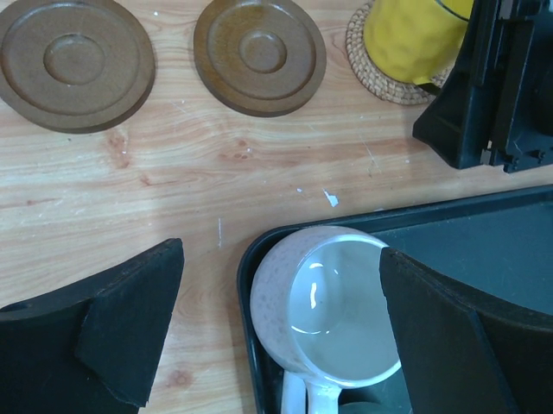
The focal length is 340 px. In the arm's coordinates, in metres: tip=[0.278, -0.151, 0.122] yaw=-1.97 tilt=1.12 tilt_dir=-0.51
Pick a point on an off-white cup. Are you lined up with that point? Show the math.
Off-white cup: at (321, 318)
Spot straight below the gripper: (260, 262)
Gap right in the picture ≈ 0.055 m
Gap up in the picture ≈ -0.037 m
Picture right, in the arm's axes = (cos(yaw), sin(yaw)) = (cos(-1.97), sin(-1.97)) = (-0.389, -0.921)
Picture up, in the arm's axes = (-sin(yaw), cos(yaw)) = (0.921, -0.389)
Move = gap right × picture right + gap up × picture up = 0.055 × (-0.389, -0.921) + (-0.037) × (0.921, -0.389) = (-0.055, -0.036) m
Goal = tip + move = (0.278, -0.151) + (-0.055, -0.036) = (0.223, -0.187) m
Distance to move = √((-0.055)² + (-0.036)²) = 0.066 m
Lined up (within 0.02 m)? 0.066 ≥ 0.02, so no
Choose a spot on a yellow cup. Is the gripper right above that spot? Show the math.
Yellow cup: at (413, 36)
Spot straight below the gripper: (260, 262)
Gap right in the picture ≈ 0.104 m
Gap up in the picture ≈ 0.165 m
Picture right, in the arm's axes = (cos(yaw), sin(yaw)) = (cos(-1.97), sin(-1.97)) = (-0.389, -0.921)
Picture up, in the arm's axes = (-sin(yaw), cos(yaw)) = (0.921, -0.389)
Move = gap right × picture right + gap up × picture up = 0.104 × (-0.389, -0.921) + 0.165 × (0.921, -0.389) = (0.112, -0.160) m
Goal = tip + move = (0.278, -0.151) + (0.112, -0.160) = (0.390, -0.311) m
Distance to move = √(0.112² + (-0.160)²) = 0.195 m
Lined up (within 0.02 m)? 0.195 ≥ 0.02, so no
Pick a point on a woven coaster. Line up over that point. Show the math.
Woven coaster: at (389, 90)
Spot straight below the gripper: (260, 262)
Gap right in the picture ≈ 0.116 m
Gap up in the picture ≈ 0.158 m
Picture right, in the arm's axes = (cos(yaw), sin(yaw)) = (cos(-1.97), sin(-1.97)) = (-0.389, -0.921)
Picture up, in the arm's axes = (-sin(yaw), cos(yaw)) = (0.921, -0.389)
Move = gap right × picture right + gap up × picture up = 0.116 × (-0.389, -0.921) + 0.158 × (0.921, -0.389) = (0.100, -0.168) m
Goal = tip + move = (0.278, -0.151) + (0.100, -0.168) = (0.378, -0.319) m
Distance to move = √(0.100² + (-0.168)²) = 0.196 m
Already lined up (within 0.02 m)? 0.196 ≥ 0.02, so no
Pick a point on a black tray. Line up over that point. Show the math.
Black tray: at (490, 241)
Spot straight below the gripper: (260, 262)
Gap right in the picture ≈ 0.214 m
Gap up in the picture ≈ 0.028 m
Picture right, in the arm's axes = (cos(yaw), sin(yaw)) = (cos(-1.97), sin(-1.97)) = (-0.389, -0.921)
Picture up, in the arm's axes = (-sin(yaw), cos(yaw)) = (0.921, -0.389)
Move = gap right × picture right + gap up × picture up = 0.214 × (-0.389, -0.921) + 0.028 × (0.921, -0.389) = (-0.057, -0.208) m
Goal = tip + move = (0.278, -0.151) + (-0.057, -0.208) = (0.221, -0.359) m
Distance to move = √((-0.057)² + (-0.208)²) = 0.216 m
Already lined up (within 0.02 m)? 0.216 ≥ 0.02, so no
